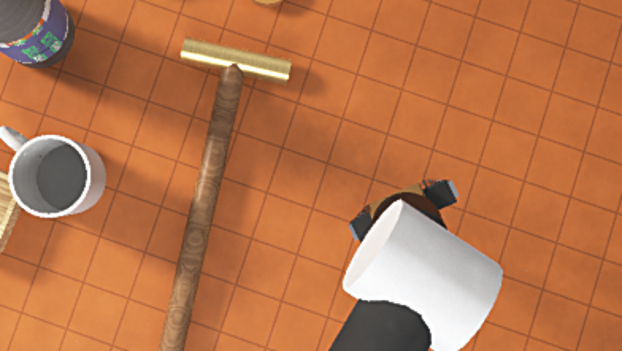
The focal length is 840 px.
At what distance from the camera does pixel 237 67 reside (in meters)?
0.837

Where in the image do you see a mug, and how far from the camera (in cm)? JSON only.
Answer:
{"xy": [53, 173], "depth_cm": 83.6}

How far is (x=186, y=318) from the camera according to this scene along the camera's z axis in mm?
831

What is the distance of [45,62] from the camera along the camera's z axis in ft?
2.676

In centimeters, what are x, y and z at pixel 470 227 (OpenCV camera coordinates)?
(15.8, 5.1, 88.6)

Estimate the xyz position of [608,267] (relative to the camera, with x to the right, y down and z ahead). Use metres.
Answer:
(0.294, 0.090, 0.900)

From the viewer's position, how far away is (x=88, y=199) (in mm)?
770

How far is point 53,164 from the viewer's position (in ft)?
2.743

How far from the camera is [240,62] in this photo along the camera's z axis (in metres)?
0.837

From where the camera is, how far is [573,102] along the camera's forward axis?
900 millimetres

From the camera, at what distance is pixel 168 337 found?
826 millimetres
